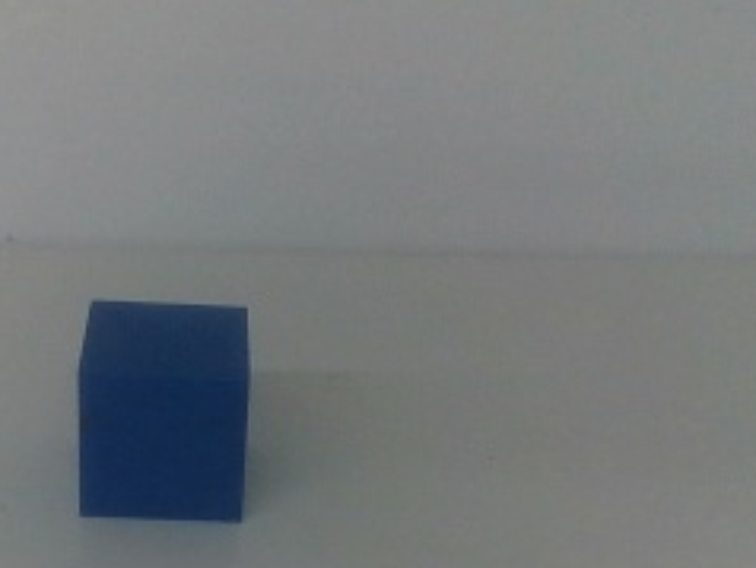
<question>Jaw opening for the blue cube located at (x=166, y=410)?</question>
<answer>around 5.0 centimetres</answer>
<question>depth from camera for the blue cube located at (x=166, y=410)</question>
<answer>around 41.5 centimetres</answer>
